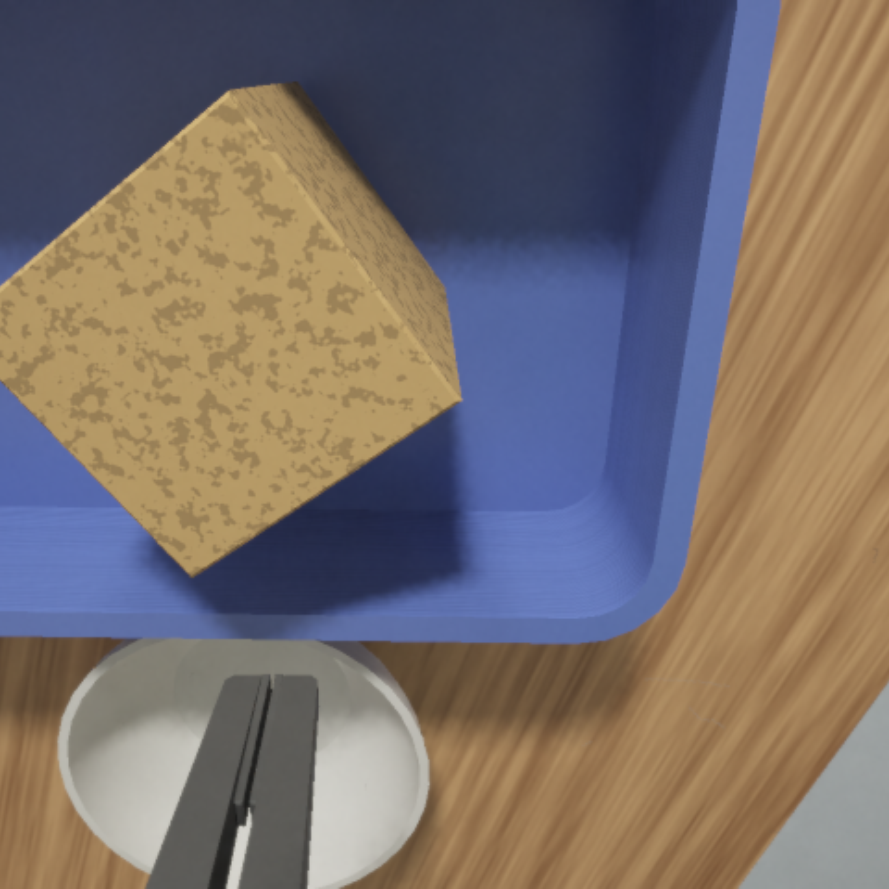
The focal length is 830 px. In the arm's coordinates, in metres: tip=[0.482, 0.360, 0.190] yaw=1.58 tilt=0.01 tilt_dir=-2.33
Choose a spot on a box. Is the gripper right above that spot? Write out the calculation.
Box: pixel (226, 328)
Spot straight below the gripper: (346, 359)
Offset right in the image ≈ -0.014 m
Offset up in the image ≈ 0.035 m
Image right, in the arm's axes = (cos(yaw), sin(yaw)) = (cos(1.58), sin(1.58)) = (-0.009, 1.000)
Image up, in the arm's axes = (-sin(yaw), cos(yaw)) = (-1.000, -0.009)
Move = offset right * image right + offset up * image up = -0.014 * (-0.009, 1.000) + 0.035 * (-1.000, -0.009) = (-0.035, -0.014) m
New position = tip + move = (0.482, 0.360) + (-0.035, -0.014) = (0.447, 0.346) m
Length of the move = sqrt((-0.035)^2 + (-0.014)^2) = 0.038 m
Lined up (within 0.02 m)? 0.038 >= 0.02, so no
